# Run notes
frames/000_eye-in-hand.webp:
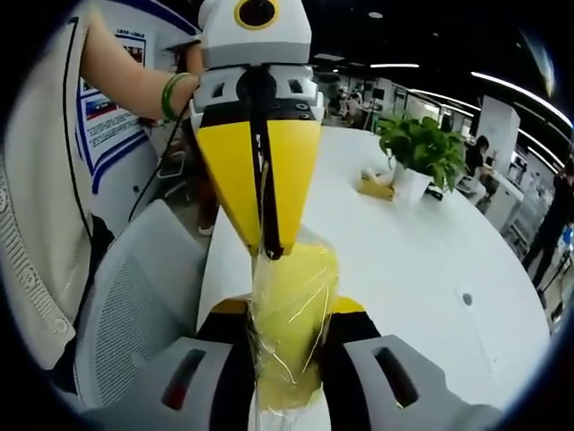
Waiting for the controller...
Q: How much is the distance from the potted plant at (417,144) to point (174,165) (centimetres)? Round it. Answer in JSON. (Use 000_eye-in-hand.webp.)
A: {"estimate_cm": 202}
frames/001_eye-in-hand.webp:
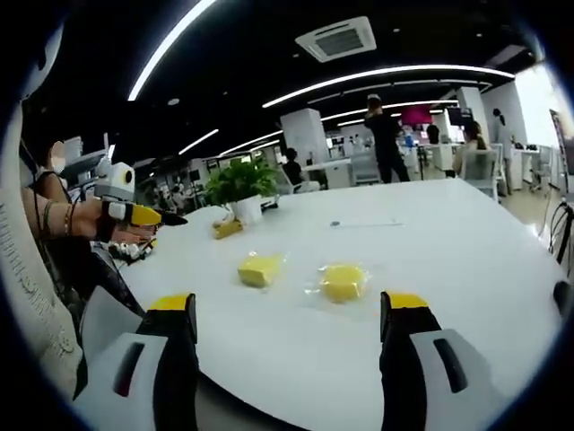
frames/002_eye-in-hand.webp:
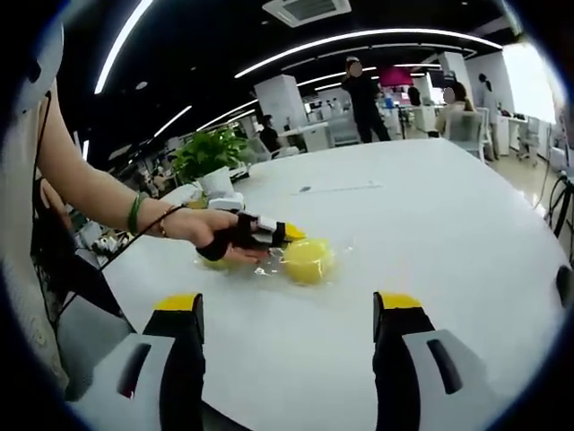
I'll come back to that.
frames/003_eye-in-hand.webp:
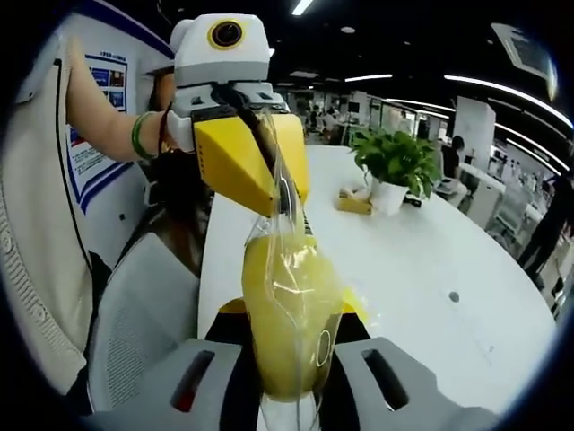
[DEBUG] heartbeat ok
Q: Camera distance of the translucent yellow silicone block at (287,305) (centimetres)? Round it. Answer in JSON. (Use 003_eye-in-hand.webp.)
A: {"estimate_cm": 6}
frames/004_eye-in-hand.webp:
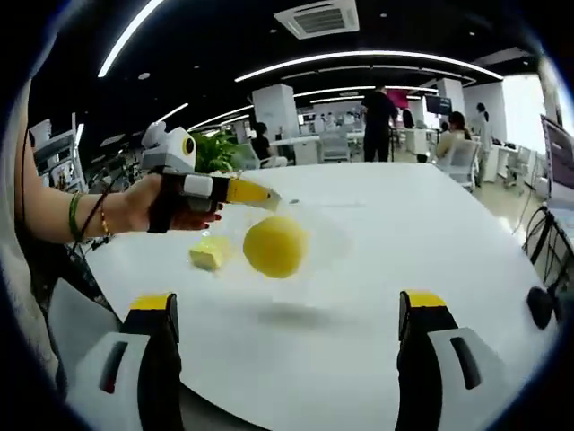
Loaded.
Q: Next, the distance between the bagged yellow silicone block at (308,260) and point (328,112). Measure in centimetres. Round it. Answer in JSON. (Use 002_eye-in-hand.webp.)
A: {"estimate_cm": 565}
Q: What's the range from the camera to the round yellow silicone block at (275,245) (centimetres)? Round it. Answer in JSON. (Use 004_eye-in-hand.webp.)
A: {"estimate_cm": 21}
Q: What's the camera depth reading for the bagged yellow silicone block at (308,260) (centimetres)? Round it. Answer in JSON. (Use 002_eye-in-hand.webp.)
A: {"estimate_cm": 27}
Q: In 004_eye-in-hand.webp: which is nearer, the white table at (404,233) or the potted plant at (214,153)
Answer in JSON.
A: {"estimate": "white table"}
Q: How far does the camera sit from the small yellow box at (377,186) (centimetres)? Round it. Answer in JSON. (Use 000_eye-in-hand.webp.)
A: {"estimate_cm": 59}
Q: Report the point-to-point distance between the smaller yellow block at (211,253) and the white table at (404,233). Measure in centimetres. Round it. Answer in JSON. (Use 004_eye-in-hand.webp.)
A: {"estimate_cm": 43}
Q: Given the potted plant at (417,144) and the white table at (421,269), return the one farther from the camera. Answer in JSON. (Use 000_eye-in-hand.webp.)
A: {"estimate": "potted plant"}
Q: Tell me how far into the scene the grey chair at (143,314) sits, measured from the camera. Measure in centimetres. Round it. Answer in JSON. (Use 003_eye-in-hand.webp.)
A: {"estimate_cm": 21}
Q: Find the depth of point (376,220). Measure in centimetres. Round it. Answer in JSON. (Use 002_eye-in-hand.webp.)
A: {"estimate_cm": 36}
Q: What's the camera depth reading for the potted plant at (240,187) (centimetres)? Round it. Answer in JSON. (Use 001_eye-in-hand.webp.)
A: {"estimate_cm": 81}
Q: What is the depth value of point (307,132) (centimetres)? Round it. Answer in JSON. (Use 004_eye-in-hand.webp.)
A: {"estimate_cm": 543}
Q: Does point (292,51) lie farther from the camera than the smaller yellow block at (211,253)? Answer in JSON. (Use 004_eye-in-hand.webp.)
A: {"estimate": true}
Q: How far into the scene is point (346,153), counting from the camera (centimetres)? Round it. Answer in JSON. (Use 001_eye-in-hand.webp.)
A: {"estimate_cm": 537}
